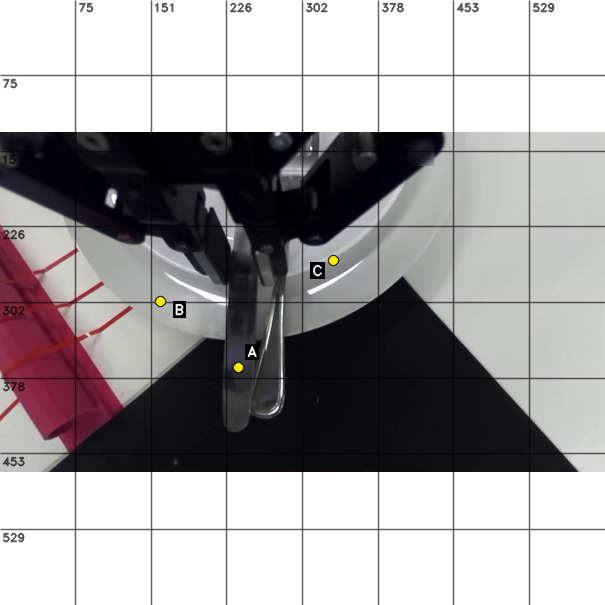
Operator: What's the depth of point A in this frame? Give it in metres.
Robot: about 0.161m
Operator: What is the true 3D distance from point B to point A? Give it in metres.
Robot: about 0.065m
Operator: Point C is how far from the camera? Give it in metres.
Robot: about 0.189m
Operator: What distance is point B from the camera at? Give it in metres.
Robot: about 0.192m
